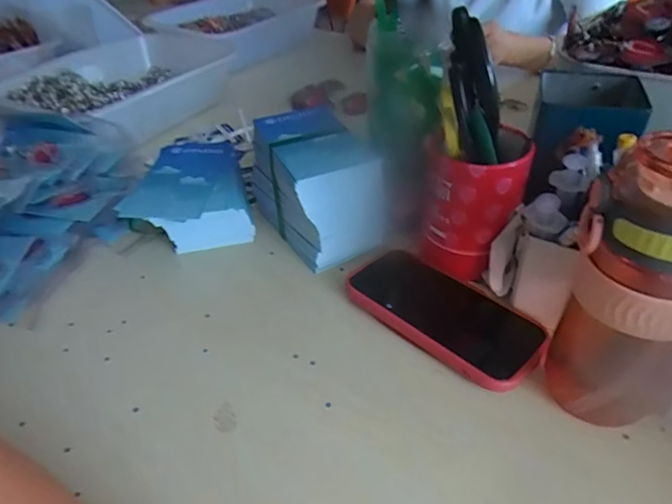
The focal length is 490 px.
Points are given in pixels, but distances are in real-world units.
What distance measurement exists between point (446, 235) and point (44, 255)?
389 millimetres

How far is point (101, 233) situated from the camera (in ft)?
1.692

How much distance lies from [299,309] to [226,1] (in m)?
0.891

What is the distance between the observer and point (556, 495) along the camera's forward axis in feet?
0.992

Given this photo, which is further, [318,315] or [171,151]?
[171,151]

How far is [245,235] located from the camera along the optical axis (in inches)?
20.15

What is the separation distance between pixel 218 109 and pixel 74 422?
1.833 ft

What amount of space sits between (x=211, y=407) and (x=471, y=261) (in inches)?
10.10

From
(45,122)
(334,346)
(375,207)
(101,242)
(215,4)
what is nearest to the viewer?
(334,346)

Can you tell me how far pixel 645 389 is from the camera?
1.052 feet

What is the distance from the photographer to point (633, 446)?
1.069 feet

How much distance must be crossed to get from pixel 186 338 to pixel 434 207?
9.73 inches

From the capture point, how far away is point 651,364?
0.314 m

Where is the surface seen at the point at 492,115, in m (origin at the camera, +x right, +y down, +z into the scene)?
(0.116, -0.101, 0.362)

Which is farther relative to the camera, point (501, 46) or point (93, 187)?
point (501, 46)

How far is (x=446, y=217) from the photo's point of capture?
433 millimetres

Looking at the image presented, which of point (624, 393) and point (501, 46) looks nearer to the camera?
point (624, 393)

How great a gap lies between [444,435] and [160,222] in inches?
12.22

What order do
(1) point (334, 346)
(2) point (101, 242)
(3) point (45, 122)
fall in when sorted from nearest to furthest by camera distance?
(1) point (334, 346)
(2) point (101, 242)
(3) point (45, 122)

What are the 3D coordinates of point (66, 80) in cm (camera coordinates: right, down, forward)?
(-41.4, -26.3, 75.0)

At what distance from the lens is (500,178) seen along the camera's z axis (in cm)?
40.1

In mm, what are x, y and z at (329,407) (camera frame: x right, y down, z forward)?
(-5, 115, 362)

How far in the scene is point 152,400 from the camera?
37.3 centimetres
